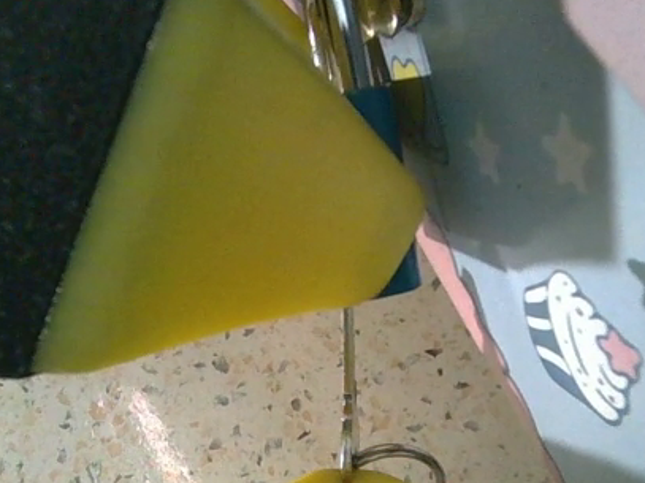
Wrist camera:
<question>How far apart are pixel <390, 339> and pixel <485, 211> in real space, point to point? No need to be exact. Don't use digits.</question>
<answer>Three inches.</answer>
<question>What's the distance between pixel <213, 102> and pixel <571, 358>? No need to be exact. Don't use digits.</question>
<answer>Two inches.</answer>
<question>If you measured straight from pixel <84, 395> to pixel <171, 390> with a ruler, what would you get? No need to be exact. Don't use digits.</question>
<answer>One inch.</answer>
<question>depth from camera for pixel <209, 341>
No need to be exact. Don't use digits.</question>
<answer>Six inches.</answer>
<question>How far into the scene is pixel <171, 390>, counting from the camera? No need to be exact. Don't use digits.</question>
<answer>Six inches.</answer>
